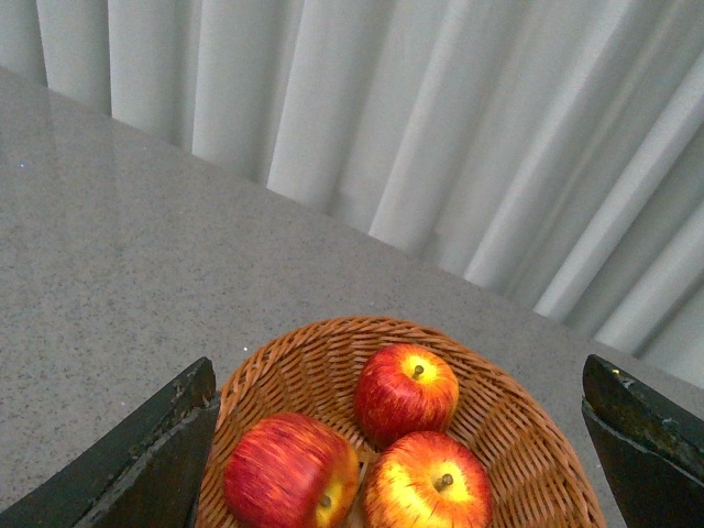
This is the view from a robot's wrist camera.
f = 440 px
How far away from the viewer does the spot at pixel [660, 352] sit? It's about 0.556 m away.
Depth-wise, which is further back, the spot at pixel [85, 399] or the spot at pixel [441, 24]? The spot at pixel [441, 24] is the more distant one.
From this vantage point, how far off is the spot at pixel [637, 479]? Looks like 0.082 m.
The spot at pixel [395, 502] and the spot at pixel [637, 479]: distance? Around 0.178 m.
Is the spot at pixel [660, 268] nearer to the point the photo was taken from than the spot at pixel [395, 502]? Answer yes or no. no
